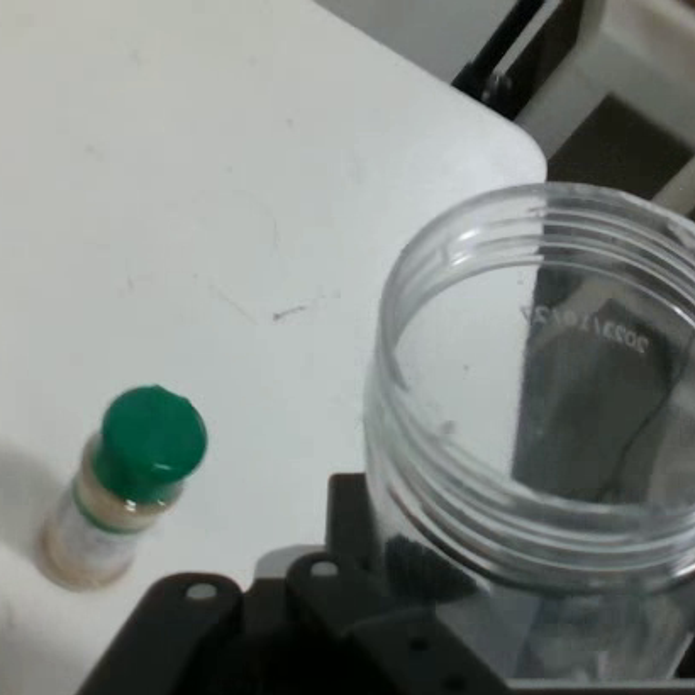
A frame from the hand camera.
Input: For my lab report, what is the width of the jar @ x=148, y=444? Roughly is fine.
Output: About 3 cm.
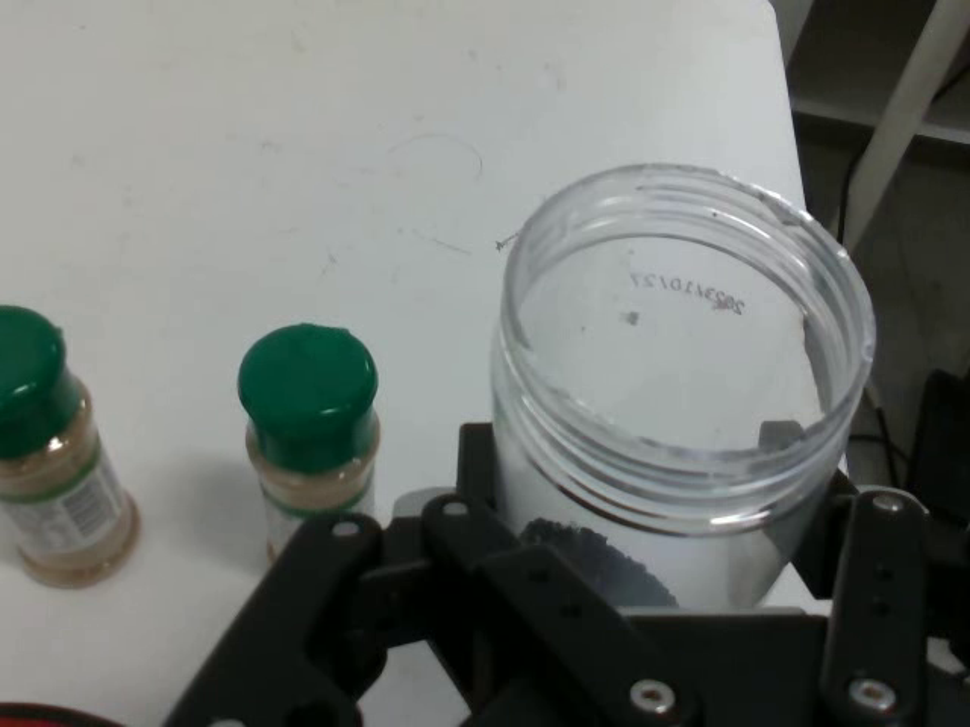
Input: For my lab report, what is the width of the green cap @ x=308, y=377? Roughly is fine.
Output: About 3 cm.
